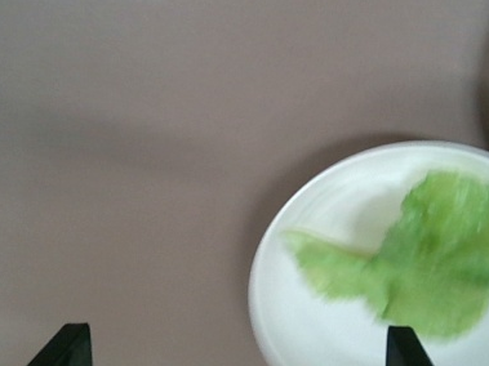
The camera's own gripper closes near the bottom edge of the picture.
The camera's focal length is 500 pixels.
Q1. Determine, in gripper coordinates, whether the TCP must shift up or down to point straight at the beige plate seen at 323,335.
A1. down

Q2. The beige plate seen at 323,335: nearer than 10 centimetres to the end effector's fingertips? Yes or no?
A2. no

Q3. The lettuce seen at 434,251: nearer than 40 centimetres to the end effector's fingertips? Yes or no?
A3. yes

